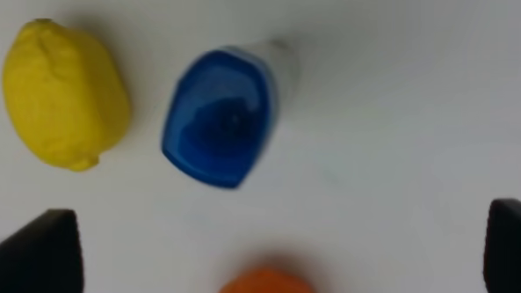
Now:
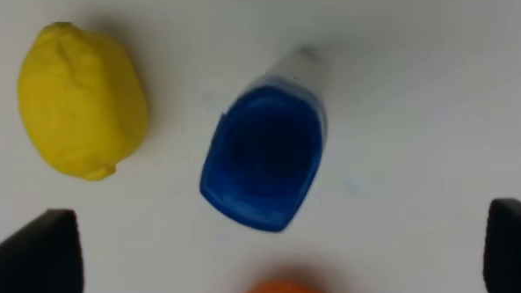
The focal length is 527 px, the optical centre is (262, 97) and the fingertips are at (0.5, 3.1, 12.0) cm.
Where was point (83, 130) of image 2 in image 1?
[65, 120]
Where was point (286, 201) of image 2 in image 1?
[240, 158]
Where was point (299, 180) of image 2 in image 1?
[252, 140]
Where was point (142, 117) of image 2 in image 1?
[123, 110]
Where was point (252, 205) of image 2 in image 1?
[210, 162]
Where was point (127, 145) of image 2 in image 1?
[109, 136]
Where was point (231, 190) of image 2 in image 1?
[190, 149]
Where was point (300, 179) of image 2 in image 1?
[252, 139]
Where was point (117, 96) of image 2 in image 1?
[96, 88]
